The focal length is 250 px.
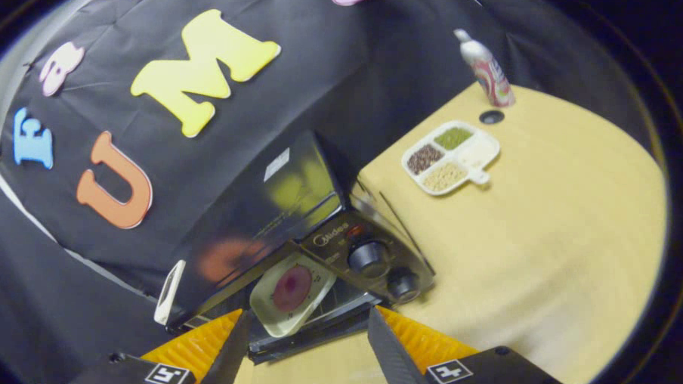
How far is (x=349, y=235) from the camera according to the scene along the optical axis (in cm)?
18.4

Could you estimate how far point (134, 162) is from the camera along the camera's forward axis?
1.752 ft

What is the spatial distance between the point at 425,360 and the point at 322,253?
0.125m

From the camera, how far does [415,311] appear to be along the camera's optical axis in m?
0.260

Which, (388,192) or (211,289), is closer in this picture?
(211,289)

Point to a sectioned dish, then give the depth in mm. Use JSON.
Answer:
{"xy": [450, 156], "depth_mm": 395}

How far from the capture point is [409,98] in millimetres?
603

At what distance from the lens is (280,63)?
1.686 feet

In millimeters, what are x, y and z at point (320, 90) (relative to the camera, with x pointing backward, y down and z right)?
(-567, -294, -42)

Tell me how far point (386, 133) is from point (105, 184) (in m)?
0.931

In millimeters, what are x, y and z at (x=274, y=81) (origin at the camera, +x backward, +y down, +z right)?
(-539, -322, -153)

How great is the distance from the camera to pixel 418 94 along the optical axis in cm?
59.8

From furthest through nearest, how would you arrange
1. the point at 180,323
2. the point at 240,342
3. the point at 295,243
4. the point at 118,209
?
the point at 118,209, the point at 180,323, the point at 295,243, the point at 240,342

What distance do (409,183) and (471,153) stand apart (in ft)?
0.445

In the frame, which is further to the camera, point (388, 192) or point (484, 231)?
point (388, 192)

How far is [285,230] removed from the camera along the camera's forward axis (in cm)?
19.2

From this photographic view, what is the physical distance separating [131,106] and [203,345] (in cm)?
73.8

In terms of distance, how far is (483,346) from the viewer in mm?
171
